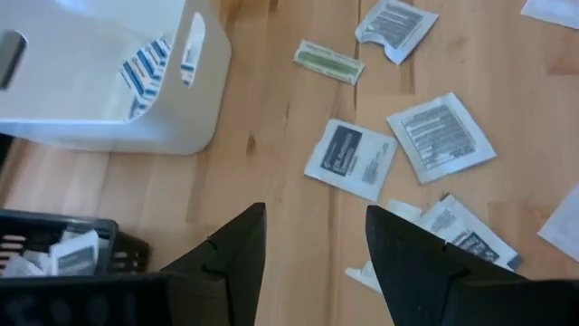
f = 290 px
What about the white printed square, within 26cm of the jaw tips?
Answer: yes
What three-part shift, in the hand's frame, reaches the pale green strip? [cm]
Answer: right by 2.1cm; up by 5.3cm; forward by 16.6cm
